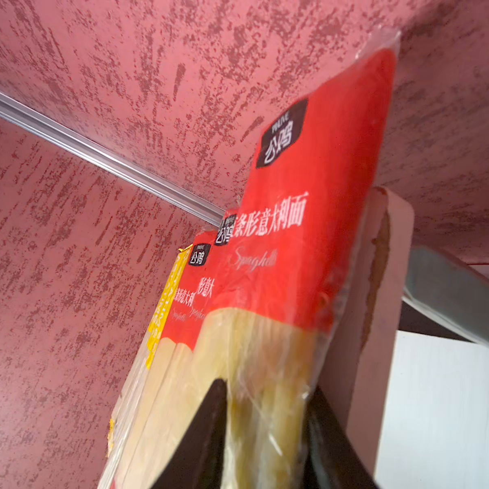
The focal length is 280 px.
Looking through the wrist camera, the vertical separation between the gripper's forward line and the red spaghetti pack at (299,203) is 2.1 inches up.
For the fingers to line up with the red spaghetti pack at (299,203), the hand should shift 0.6 inches to the right.
